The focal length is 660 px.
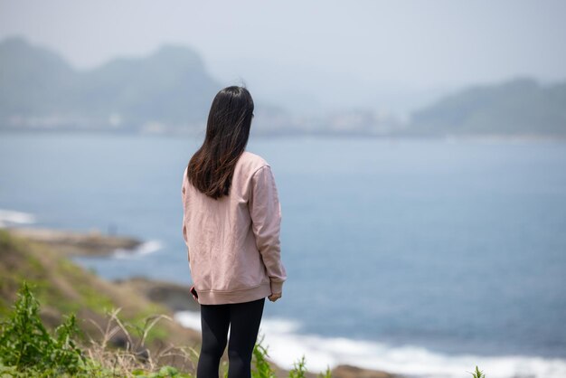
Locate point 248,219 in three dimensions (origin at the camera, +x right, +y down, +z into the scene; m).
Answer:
(-0.17, 0.15, 3.25)

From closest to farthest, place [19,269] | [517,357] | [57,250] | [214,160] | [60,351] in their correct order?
[214,160] → [60,351] → [19,269] → [517,357] → [57,250]

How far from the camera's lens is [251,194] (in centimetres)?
320

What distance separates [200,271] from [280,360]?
18.0 meters

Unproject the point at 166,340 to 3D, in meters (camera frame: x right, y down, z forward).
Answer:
(-2.62, 3.42, 14.92)

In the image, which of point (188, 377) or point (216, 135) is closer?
point (216, 135)

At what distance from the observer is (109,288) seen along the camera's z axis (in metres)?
19.8

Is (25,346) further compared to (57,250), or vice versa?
(57,250)

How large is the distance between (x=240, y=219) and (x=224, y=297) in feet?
1.32

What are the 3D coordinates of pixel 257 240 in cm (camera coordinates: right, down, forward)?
(-12, 25, 320)

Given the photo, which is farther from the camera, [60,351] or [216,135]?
[60,351]

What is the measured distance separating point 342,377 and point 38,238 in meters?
28.0

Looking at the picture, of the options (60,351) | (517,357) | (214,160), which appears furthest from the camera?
(517,357)

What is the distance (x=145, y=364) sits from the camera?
4.66 meters

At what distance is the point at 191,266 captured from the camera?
3414mm

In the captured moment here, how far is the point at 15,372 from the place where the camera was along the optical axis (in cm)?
411

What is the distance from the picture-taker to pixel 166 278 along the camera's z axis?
34125 mm

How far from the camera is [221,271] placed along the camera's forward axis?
3.25m

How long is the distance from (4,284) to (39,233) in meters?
27.9

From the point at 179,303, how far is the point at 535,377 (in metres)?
13.3

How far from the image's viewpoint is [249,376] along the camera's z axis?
11.1 ft

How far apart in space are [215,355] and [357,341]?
23.4 metres

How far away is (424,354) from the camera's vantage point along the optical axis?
24.1 m
